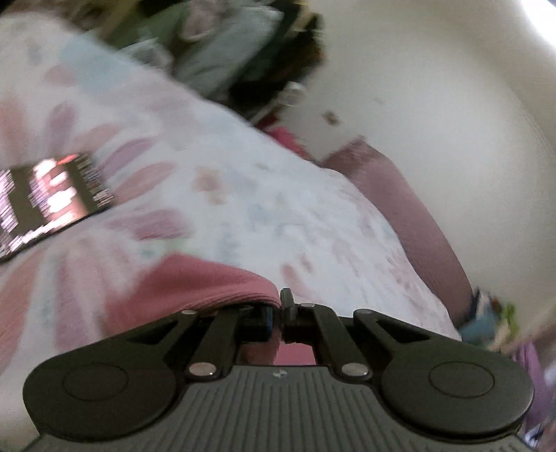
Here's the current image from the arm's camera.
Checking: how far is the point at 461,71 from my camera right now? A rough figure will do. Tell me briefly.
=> The point at 461,71 sits 1.9 metres from the camera.
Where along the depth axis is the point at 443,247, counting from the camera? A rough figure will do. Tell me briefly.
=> In this image, the depth of the point at 443,247 is roughly 2.0 metres.
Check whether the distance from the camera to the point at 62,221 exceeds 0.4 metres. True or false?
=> False.
